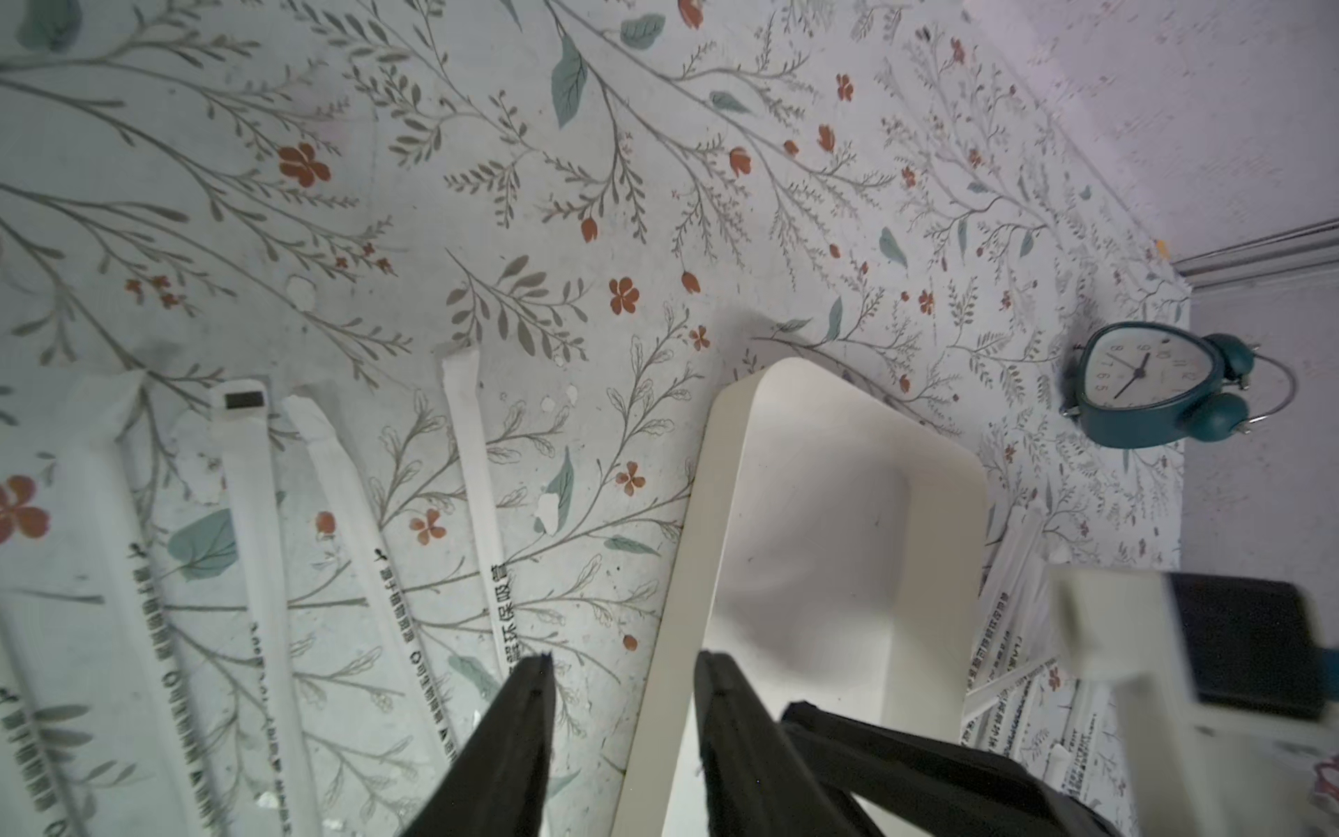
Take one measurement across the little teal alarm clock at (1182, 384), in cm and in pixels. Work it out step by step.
True size ≈ 7.9 cm
Edges: (1173, 441), (1191, 333)
Size in the image = sqrt((1191 - 1173)^2 + (441 - 333)^2) = 109 px
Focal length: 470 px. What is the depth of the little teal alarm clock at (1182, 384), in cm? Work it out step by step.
Distance from the camera = focal length * true size / size in the image = 470 * 7.9 / 109 = 34.1 cm
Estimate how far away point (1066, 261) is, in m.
0.425
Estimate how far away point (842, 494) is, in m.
0.261
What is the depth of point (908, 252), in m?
0.317
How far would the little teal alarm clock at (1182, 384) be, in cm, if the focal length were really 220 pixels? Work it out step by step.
Distance from the camera = focal length * true size / size in the image = 220 * 7.9 / 109 = 15.9 cm
